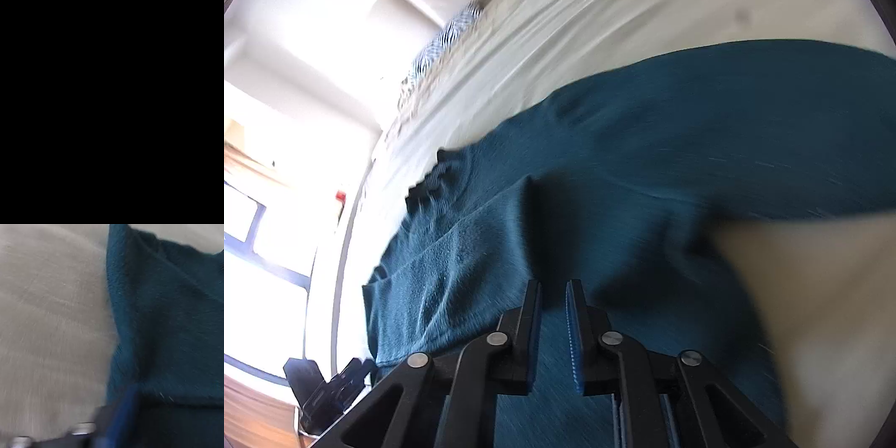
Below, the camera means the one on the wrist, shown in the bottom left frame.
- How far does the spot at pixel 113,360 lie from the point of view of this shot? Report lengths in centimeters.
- 13.6cm
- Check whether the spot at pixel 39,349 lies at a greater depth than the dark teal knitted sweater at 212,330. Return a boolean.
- False
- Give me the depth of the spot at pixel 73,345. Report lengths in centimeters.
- 13.2cm
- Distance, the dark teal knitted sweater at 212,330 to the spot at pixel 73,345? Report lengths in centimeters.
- 13.1cm
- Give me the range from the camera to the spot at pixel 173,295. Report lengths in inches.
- 7.4in
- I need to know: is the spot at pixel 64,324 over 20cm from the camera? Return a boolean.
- False
